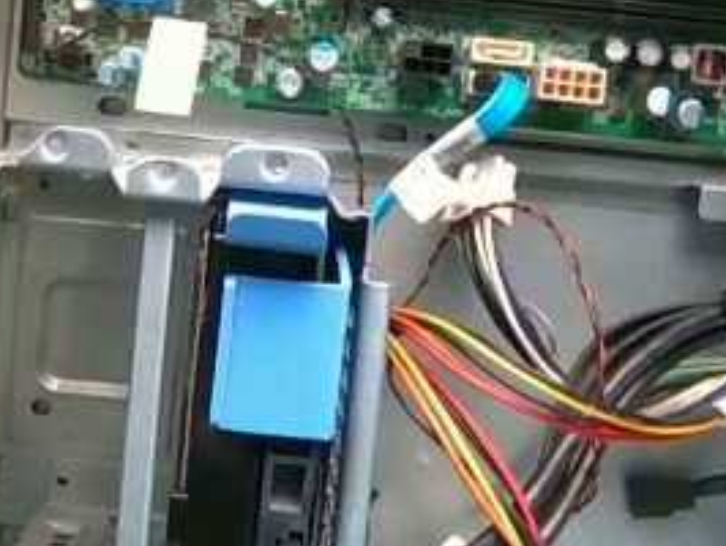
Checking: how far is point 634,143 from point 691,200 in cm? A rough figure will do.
3cm.
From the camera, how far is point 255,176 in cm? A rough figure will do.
17cm.
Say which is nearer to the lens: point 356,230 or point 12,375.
Point 356,230.
